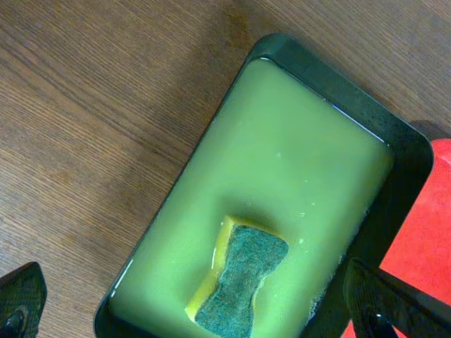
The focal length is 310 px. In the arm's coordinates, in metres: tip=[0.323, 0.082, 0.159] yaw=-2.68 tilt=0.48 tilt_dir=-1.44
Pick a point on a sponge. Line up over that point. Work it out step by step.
Sponge: at (251, 250)
Going straight down, the gripper lands at: (163, 208)
Offset right in the picture ≈ 0.070 m
Offset up in the picture ≈ -0.033 m
Picture right, in the arm's axes = (cos(yaw), sin(yaw)) = (cos(-2.68), sin(-2.68)) = (-0.895, -0.445)
Picture up, in the arm's axes = (-sin(yaw), cos(yaw)) = (0.445, -0.895)
Move = offset right × picture right + offset up × picture up = 0.070 × (-0.895, -0.445) + (-0.033) × (0.445, -0.895) = (-0.077, -0.002) m
New position = tip + move = (0.323, 0.082) + (-0.077, -0.002) = (0.246, 0.080) m
Distance to move = √((-0.077)² + (-0.002)²) = 0.077 m
Already lined up (within 0.02 m)? 0.077 ≥ 0.02, so no
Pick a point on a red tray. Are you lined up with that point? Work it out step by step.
Red tray: at (442, 254)
Going straight down, the gripper lands at: (163, 208)
Offset right in the picture ≈ 0.288 m
Offset up in the picture ≈ -0.054 m
Picture right, in the arm's axes = (cos(yaw), sin(yaw)) = (cos(-2.68), sin(-2.68)) = (-0.895, -0.445)
Picture up, in the arm's axes = (-sin(yaw), cos(yaw)) = (0.445, -0.895)
Move = offset right × picture right + offset up × picture up = 0.288 × (-0.895, -0.445) + (-0.054) × (0.445, -0.895) = (-0.282, -0.080) m
New position = tip + move = (0.323, 0.082) + (-0.282, -0.080) = (0.041, 0.002) m
Distance to move = √((-0.282)² + (-0.080)²) = 0.293 m
Lined up (within 0.02 m)? 0.293 ≥ 0.02, so no
